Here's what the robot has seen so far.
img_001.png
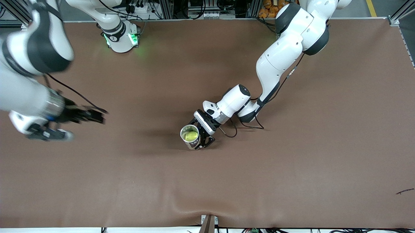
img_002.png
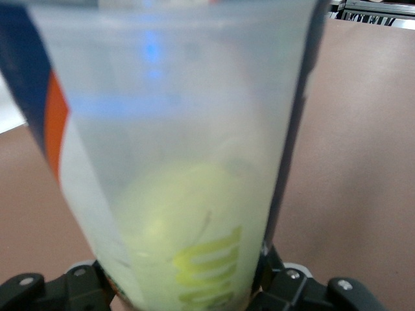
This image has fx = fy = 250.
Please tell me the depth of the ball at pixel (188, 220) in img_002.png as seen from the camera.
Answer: 0.072 meters.
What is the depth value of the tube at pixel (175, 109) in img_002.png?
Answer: 0.057 meters.
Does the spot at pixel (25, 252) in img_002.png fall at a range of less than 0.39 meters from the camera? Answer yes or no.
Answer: Yes.
